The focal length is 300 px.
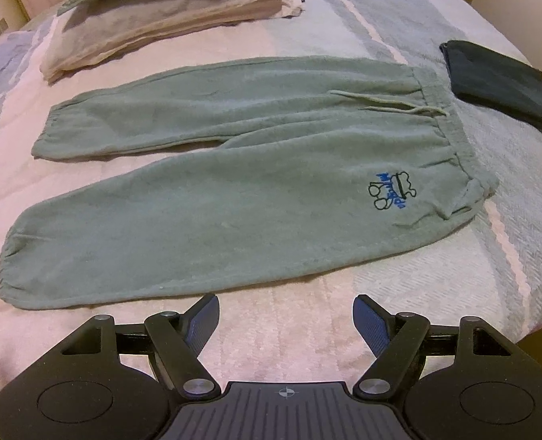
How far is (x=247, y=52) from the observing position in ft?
1.934

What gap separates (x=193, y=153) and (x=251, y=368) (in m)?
0.305

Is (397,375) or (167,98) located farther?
(167,98)

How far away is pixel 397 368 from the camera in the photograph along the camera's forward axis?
61mm

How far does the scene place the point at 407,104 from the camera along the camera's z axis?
44.4cm

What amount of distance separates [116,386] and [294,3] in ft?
2.777

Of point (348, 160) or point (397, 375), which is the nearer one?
point (397, 375)

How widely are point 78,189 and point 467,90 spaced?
2.556ft

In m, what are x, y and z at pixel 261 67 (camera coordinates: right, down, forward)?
(-0.022, -0.305, 0.538)

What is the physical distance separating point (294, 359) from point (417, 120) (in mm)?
410

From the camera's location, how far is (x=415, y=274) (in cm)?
34.0

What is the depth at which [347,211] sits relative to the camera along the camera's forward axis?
0.372m

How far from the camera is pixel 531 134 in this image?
1.474 feet

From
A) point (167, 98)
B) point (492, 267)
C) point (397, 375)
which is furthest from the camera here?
point (167, 98)

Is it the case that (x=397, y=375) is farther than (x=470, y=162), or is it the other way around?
(x=470, y=162)

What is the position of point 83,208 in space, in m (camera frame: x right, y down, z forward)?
(-0.307, -0.022, 0.419)

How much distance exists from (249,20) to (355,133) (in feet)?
1.653

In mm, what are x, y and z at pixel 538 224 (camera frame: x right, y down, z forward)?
(459, 2, 356)

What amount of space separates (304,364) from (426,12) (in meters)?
1.014

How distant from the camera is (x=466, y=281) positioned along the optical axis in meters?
0.328

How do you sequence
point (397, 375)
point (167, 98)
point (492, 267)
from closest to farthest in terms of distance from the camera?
point (397, 375) → point (492, 267) → point (167, 98)

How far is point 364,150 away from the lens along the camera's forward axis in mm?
398

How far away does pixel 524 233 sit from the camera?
1.158ft
